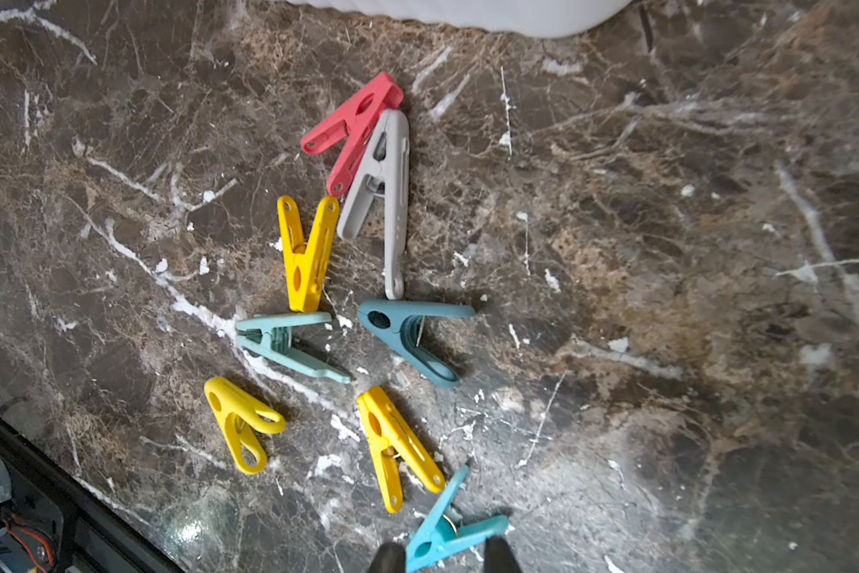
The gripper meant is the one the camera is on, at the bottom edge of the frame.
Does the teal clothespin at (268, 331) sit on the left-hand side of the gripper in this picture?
Yes

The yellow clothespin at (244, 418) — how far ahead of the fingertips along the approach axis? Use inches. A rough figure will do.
The gripper's remaining advance to be level with the yellow clothespin at (244, 418) is 4 in.

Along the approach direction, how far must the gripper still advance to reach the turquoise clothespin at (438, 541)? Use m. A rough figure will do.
In the gripper's forward direction, the gap from the tips to the turquoise clothespin at (438, 541) measures 0.06 m.

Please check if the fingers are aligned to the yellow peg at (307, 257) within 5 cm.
No

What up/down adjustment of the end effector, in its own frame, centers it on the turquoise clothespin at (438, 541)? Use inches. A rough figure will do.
The TCP, moving up or down in the end effector's frame to center on the turquoise clothespin at (438, 541), needs to go 3 in down.

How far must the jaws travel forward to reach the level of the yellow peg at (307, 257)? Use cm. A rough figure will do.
The axial distance from the jaws to the yellow peg at (307, 257) is 13 cm.

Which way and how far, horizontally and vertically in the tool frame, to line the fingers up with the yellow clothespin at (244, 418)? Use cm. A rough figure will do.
The sideways and vertical offset from the gripper's axis to the yellow clothespin at (244, 418) is 11 cm left and 5 cm down.

